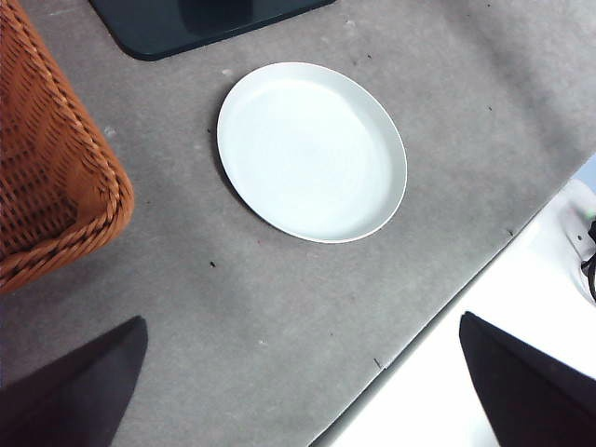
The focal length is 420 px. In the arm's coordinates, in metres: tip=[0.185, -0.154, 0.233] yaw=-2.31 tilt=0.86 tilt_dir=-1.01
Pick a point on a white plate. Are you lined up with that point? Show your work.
White plate: pixel (312, 152)
Spot straight below the gripper: (221, 391)
Error right in the picture ~ 0.068 m
Error up in the picture ~ 0.213 m
Picture right, in the arm's axes = (cos(yaw), sin(yaw)) = (cos(-2.31), sin(-2.31)) = (-0.674, -0.739)
Picture up, in the arm's axes = (-sin(yaw), cos(yaw)) = (0.739, -0.674)
Move = error right * picture right + error up * picture up = 0.068 * (-0.674, -0.739) + 0.213 * (0.739, -0.674) = (0.112, -0.194) m
Goal = tip + move = (0.185, -0.154) + (0.112, -0.194) = (0.297, -0.348) m
Length of the move = sqrt(0.112**2 + (-0.194)**2) = 0.224 m
Lined up (within 0.02 m)? 0.224 >= 0.02, so no
